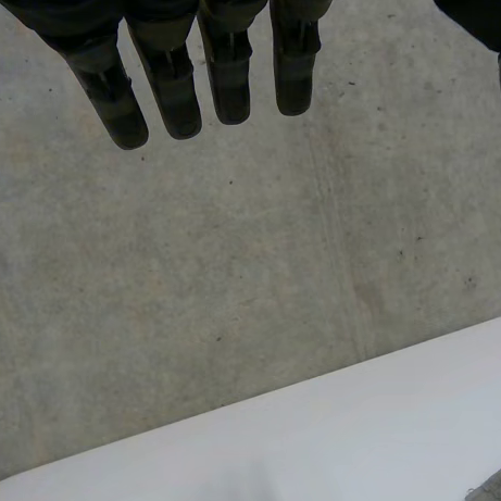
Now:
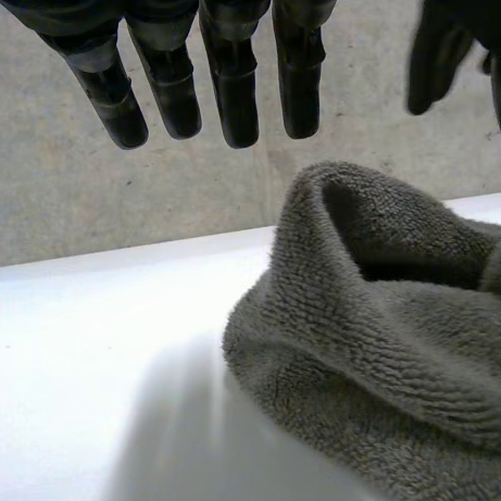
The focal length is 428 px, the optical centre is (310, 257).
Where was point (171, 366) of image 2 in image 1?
out of view
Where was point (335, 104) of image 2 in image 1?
[414, 229]
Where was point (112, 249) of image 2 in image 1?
[205, 411]
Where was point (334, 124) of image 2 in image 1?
[415, 248]
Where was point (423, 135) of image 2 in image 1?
out of view
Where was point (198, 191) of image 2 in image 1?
[289, 337]
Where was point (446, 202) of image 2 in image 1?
out of view
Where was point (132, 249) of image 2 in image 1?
[228, 410]
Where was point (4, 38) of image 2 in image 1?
[93, 216]
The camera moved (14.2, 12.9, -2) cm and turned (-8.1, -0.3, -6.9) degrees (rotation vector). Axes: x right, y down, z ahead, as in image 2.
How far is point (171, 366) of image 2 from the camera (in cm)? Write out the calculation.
In image 1: out of view, so can't triangulate
Depth by eye ≈ 29.8 cm
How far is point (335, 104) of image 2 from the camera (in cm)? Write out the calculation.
In image 1: (414, 229)
Lens distortion: small
With the camera's turn undone = (414, 229) rotated by (8.1, 0.3, 6.9) degrees = (425, 181)
Shift in x = 425 − 335 = 90 px
Pixels from centre = 425 − 310 = 115 px
Depth = (focal length × move right − pixels from centre × move ahead) / shift = (428 × 14.2 − 115 × (-2)) / 90 = (6077.6 − (-230)) / 90 = 6307.6 / 90 = 70.1 cm
